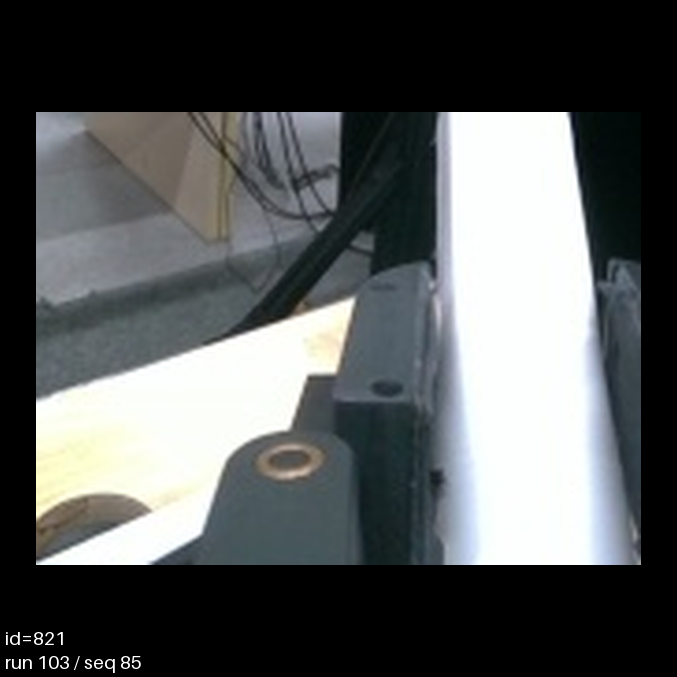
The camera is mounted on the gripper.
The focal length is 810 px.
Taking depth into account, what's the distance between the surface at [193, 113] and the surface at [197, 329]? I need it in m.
Approximately 0.4 m.
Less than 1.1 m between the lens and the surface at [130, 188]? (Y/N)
N.
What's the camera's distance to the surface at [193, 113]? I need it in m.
Approximately 1.5 m.
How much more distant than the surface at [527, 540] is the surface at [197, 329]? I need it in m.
Approximately 1.3 m.
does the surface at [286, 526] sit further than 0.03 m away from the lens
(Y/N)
Y.
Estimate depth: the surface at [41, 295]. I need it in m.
Approximately 1.4 m.
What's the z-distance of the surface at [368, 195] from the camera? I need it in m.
Approximately 1.3 m.
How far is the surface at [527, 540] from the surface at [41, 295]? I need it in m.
Approximately 1.5 m.
